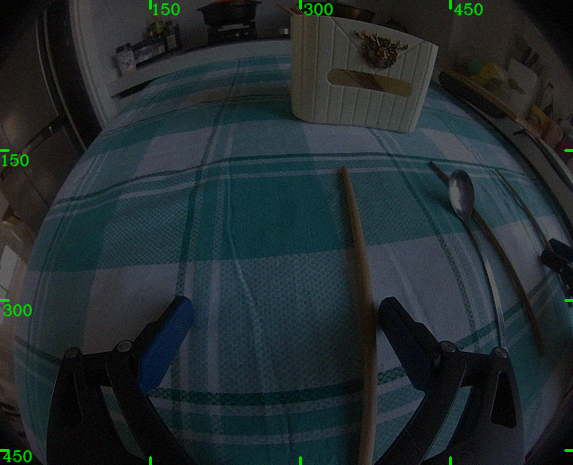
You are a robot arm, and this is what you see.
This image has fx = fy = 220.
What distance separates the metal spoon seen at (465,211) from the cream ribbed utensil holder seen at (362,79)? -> Somewhere around 16.4 centimeters.
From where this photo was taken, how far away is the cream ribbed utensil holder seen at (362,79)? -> Close to 17.5 centimeters.
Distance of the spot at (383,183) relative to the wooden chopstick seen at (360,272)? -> That's roughly 8.8 centimeters.
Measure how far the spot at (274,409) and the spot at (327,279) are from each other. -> They're about 7.7 centimeters apart.
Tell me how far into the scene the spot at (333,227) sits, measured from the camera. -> The camera is 14.2 centimeters from the spot at (333,227).
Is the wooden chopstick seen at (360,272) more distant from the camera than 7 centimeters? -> yes
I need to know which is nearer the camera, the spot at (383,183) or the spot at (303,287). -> The closer one is the spot at (303,287).
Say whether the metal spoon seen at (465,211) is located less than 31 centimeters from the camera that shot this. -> yes
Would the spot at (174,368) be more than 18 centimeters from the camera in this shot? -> no
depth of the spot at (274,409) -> The depth is 8.2 centimeters.
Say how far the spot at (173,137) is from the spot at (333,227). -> I'd say 21.2 centimeters.
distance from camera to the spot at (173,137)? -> Approximately 21.8 centimeters.
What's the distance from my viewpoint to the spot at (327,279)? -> The spot at (327,279) sits about 12.2 centimeters away.
